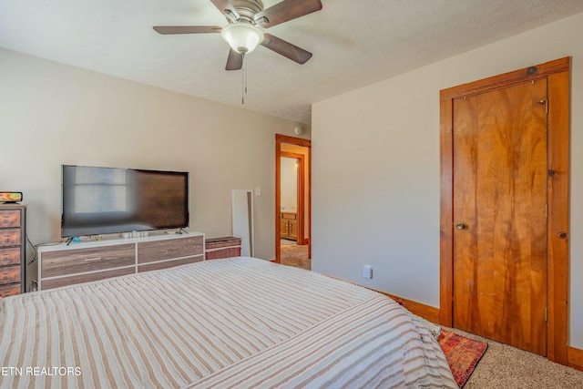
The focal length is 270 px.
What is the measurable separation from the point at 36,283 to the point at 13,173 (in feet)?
3.34

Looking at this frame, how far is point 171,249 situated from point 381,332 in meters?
2.48

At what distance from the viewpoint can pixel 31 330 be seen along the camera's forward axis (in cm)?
103

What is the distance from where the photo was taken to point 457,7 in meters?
1.82

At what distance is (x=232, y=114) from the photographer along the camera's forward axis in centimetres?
393

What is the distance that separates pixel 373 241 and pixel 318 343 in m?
2.29

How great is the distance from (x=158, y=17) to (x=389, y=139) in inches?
92.6

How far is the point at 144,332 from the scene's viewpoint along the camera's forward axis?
3.37 feet

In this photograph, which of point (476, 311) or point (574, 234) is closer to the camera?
point (574, 234)

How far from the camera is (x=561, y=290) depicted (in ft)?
6.35

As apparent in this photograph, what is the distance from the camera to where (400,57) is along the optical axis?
2.49m

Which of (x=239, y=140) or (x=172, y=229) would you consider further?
(x=239, y=140)

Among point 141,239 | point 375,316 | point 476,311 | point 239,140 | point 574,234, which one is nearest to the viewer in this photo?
point 375,316

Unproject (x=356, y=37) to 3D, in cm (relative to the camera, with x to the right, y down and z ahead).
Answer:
(52, -126, 218)

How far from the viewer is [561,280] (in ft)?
6.36

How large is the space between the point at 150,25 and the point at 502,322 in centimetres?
363

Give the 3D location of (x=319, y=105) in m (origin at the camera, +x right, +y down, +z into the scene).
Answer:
(0.38, -1.23, 3.74)

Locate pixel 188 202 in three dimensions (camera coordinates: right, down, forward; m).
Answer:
(-1.27, 0.10, 3.31)

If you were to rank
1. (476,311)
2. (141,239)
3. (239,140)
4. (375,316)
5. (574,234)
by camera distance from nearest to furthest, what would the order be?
(375,316) < (574,234) < (476,311) < (141,239) < (239,140)

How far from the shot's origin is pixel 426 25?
2020 millimetres

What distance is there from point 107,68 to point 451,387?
12.1ft

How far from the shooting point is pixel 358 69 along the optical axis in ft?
9.00

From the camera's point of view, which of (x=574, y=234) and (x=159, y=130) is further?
(x=159, y=130)
